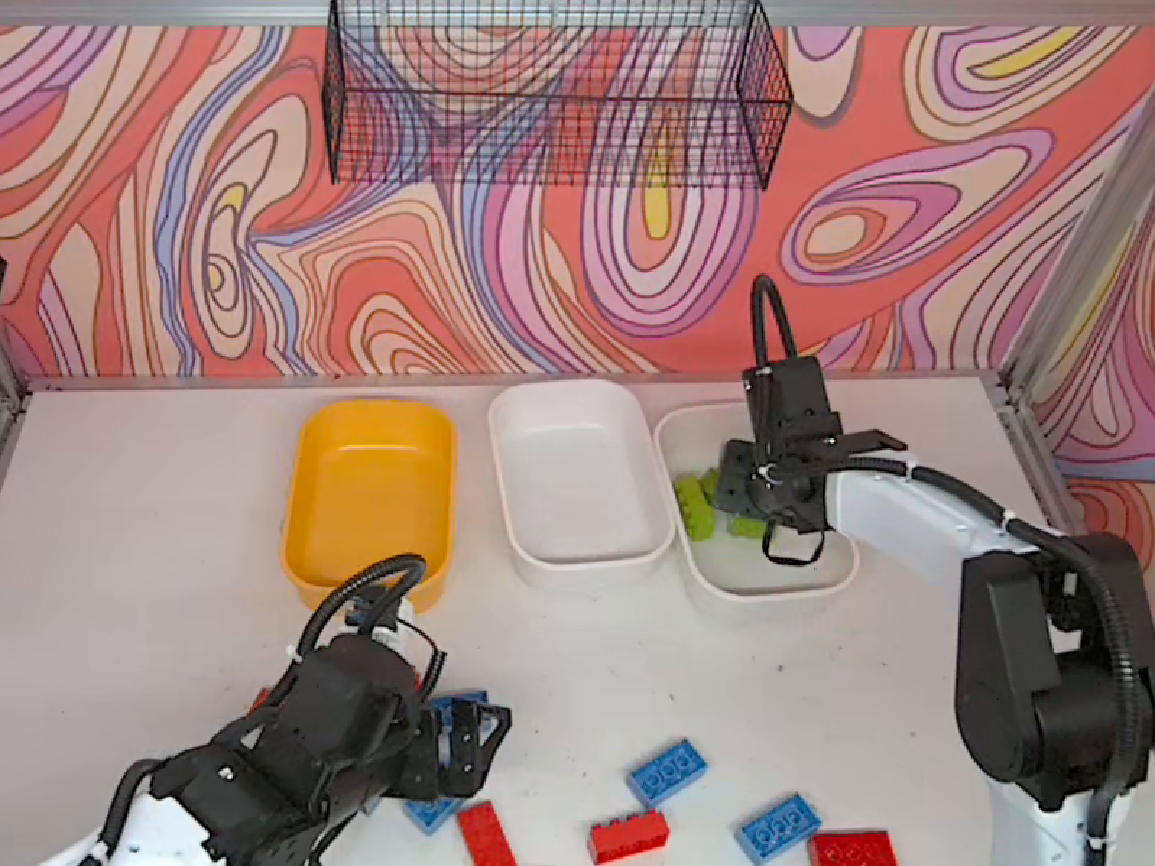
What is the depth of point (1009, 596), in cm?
57.5
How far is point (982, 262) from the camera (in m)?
1.175
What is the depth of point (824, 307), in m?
1.213
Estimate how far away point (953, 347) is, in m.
1.277
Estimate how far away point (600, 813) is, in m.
0.906
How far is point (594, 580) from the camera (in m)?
1.069
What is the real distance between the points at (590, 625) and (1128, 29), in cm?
74.7
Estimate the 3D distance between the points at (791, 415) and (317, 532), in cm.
50.0
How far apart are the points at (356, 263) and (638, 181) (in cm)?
31.6
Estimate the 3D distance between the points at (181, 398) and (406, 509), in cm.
33.3
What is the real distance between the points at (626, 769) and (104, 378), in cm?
78.5
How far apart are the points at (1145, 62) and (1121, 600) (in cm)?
67.7
